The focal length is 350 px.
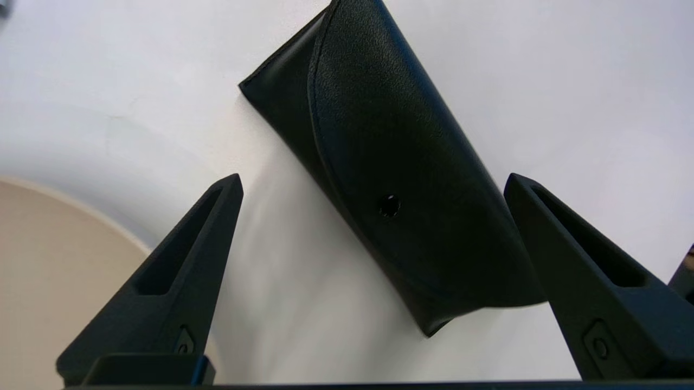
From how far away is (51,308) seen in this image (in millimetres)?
157

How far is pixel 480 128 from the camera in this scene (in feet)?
0.620

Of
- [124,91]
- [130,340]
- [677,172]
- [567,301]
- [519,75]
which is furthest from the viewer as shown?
[677,172]

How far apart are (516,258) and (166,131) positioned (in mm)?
168

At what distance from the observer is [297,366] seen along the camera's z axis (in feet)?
0.612

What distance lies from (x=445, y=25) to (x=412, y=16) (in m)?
0.018

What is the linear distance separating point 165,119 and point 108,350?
12.8cm

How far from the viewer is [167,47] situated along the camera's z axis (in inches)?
6.26

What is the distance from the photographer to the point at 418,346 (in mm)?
197

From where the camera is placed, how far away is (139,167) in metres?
0.162

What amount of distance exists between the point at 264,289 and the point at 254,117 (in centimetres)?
8.7

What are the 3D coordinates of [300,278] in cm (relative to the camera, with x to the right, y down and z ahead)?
(-2.7, 4.1, 18.1)

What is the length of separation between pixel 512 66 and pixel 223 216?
170mm

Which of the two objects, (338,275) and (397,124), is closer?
(397,124)

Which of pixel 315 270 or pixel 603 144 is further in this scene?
pixel 603 144

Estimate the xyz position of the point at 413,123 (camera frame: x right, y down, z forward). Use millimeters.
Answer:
(24, -30, 137)

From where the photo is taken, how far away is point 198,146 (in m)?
0.166

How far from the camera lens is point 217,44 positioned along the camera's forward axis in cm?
16.2

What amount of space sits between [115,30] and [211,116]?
0.179 feet

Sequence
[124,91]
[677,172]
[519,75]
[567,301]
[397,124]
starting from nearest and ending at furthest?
[567,301]
[397,124]
[124,91]
[519,75]
[677,172]

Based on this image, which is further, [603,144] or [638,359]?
[603,144]

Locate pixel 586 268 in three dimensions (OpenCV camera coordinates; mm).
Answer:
(54, 16, 80)

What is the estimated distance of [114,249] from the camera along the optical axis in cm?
15.6
